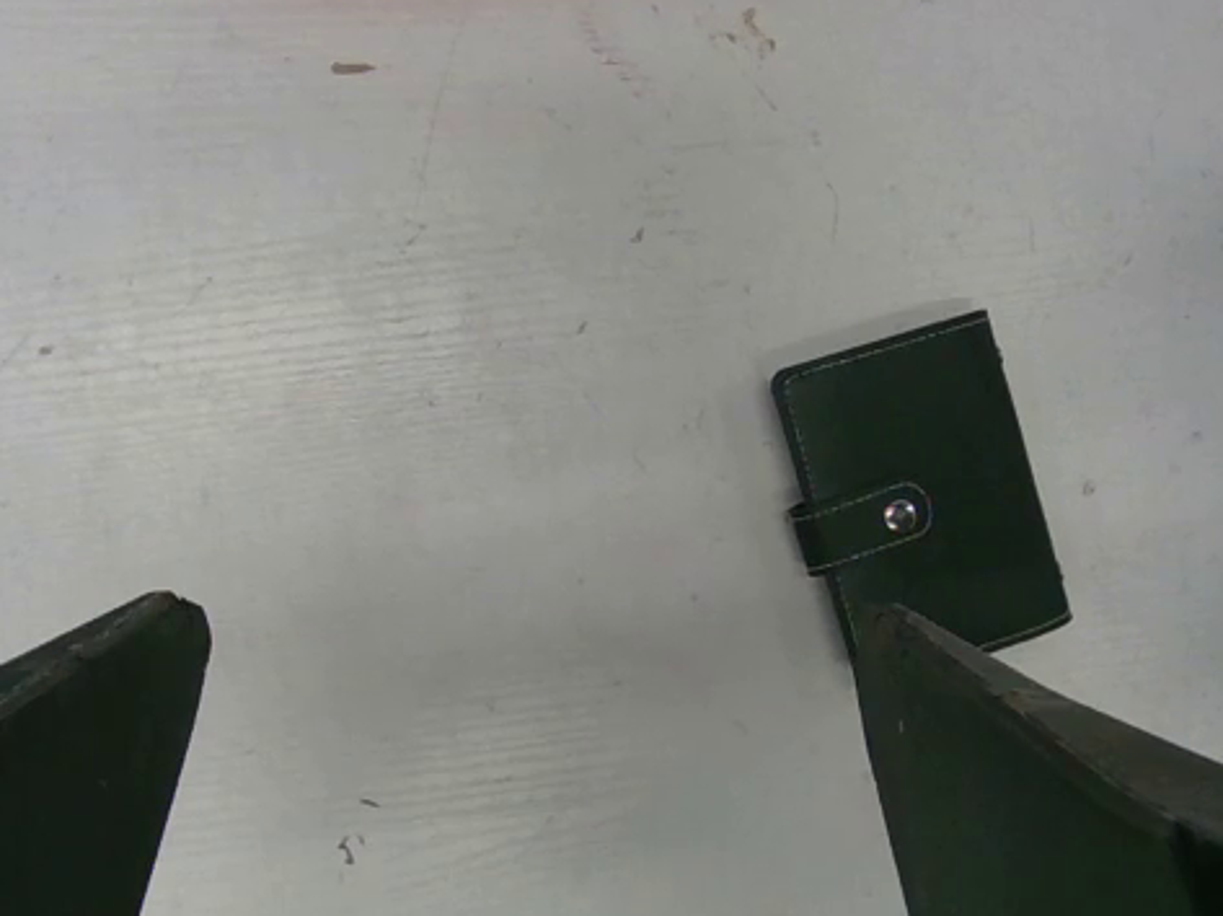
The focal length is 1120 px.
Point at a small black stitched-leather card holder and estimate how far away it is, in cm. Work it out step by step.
Position in the image: (921, 529)
Opposite edges: (797, 533), (1031, 467)
Apparent size = √((1031 − 797)² + (533 − 467)²) = 243 px
True size ≈ 7.9 cm
Depth = focal length × true size ÷ apparent size = 1120 × 7.9 ÷ 243 = 36.4 cm
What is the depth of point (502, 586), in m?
0.350
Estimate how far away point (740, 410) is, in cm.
35.8
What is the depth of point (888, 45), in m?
0.360
